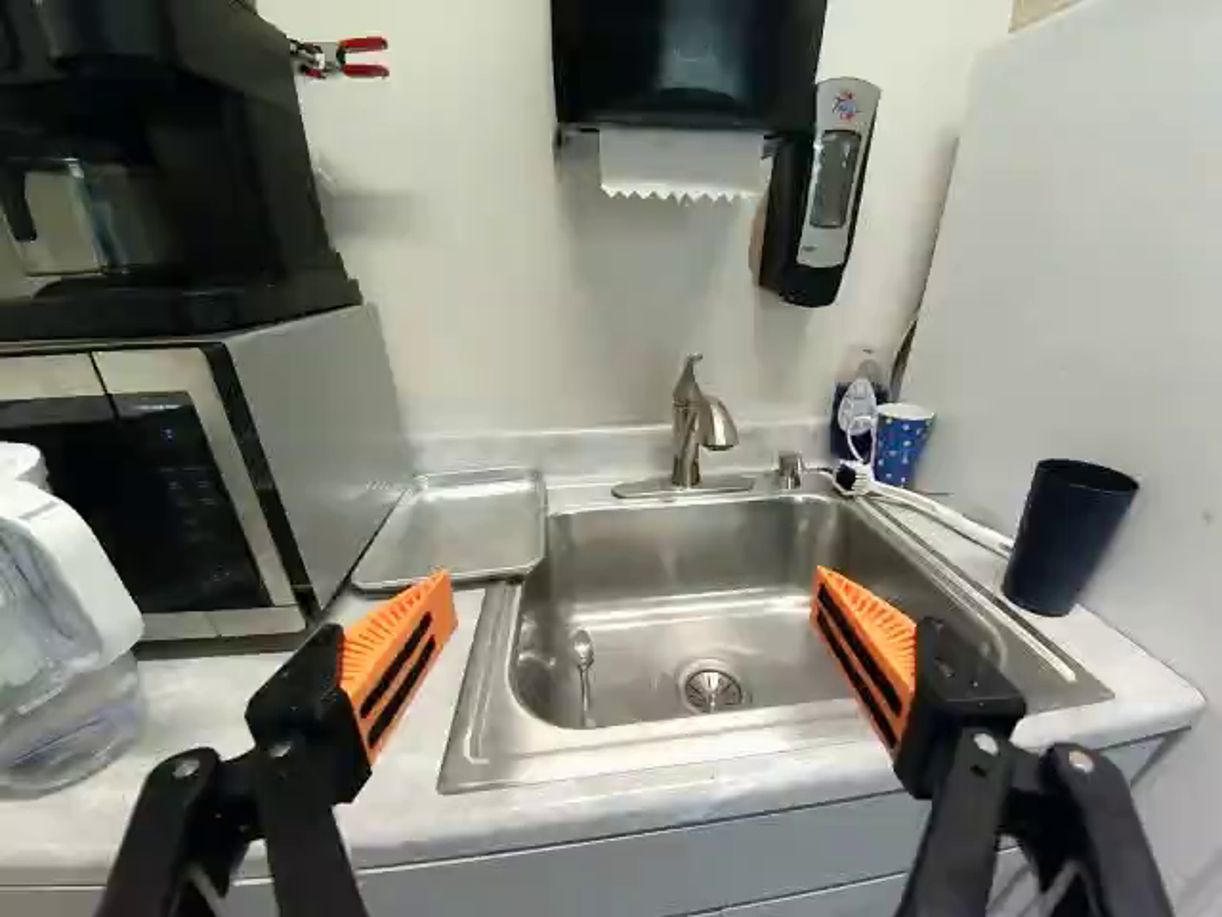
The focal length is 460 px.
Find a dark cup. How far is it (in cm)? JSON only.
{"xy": [1070, 541], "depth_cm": 48.2}
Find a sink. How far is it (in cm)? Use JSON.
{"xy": [659, 619], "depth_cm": 80.7}
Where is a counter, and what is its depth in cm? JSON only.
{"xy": [201, 700], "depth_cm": 43.0}
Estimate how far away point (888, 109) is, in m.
0.703
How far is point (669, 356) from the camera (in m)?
0.834
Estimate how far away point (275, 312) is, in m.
0.475
